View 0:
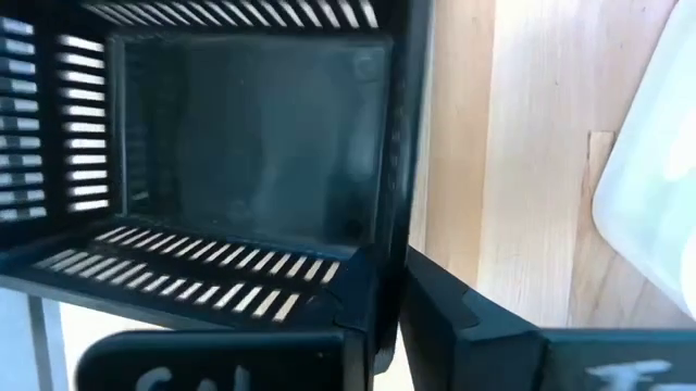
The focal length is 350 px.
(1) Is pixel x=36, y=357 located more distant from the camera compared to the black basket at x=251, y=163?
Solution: Yep
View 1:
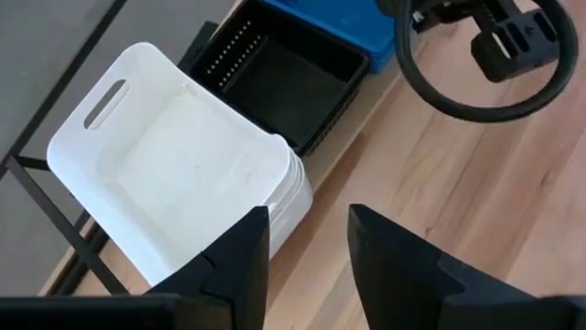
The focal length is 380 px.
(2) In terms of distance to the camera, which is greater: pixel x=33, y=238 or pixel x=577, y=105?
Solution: pixel x=33, y=238
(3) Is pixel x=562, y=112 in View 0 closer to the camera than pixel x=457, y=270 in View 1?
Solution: Nope
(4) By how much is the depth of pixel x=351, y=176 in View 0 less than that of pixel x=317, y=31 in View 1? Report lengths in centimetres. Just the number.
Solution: 19.8
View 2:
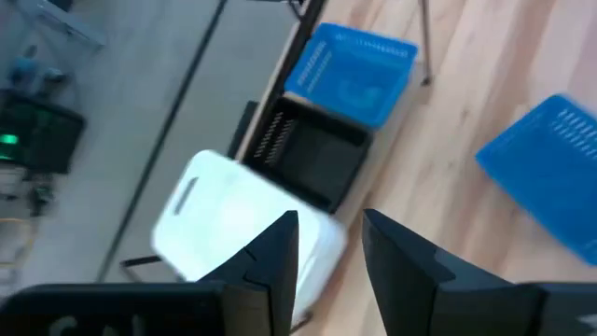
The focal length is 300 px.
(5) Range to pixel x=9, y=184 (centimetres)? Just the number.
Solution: 257.1
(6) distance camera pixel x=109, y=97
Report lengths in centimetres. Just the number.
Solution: 232.4
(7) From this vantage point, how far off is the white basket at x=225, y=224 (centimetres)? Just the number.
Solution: 37.5
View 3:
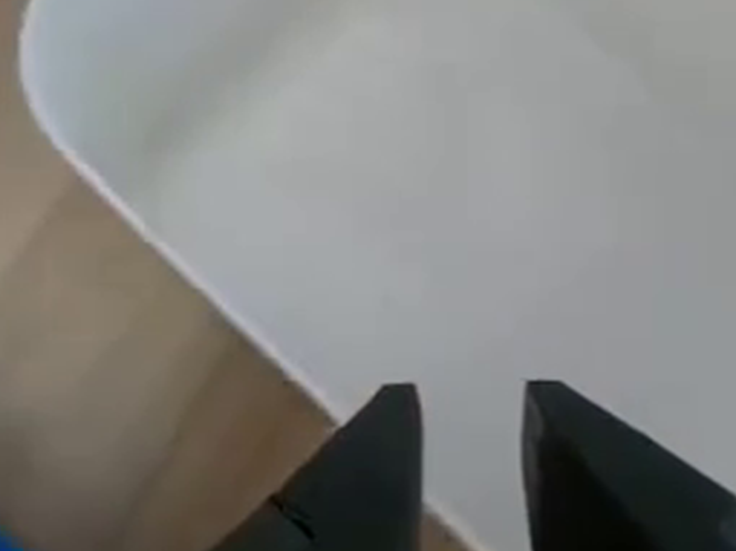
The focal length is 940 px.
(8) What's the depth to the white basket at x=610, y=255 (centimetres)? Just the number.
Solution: 24.9
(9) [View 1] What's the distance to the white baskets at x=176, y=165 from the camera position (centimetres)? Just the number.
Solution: 37.1
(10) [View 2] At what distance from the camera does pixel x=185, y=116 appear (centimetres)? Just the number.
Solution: 191.3
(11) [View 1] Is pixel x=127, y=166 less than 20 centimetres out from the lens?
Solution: Nope
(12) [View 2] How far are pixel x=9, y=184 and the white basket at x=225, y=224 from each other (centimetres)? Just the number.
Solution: 326.2
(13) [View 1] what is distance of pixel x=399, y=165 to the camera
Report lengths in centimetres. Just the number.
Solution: 41.4
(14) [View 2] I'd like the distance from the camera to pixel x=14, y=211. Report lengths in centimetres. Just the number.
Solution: 251.2
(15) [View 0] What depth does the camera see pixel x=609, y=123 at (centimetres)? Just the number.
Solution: 15.9
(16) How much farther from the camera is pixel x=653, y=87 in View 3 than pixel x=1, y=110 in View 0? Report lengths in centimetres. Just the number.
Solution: 10.5
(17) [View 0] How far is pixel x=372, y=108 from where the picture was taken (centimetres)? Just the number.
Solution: 17.1
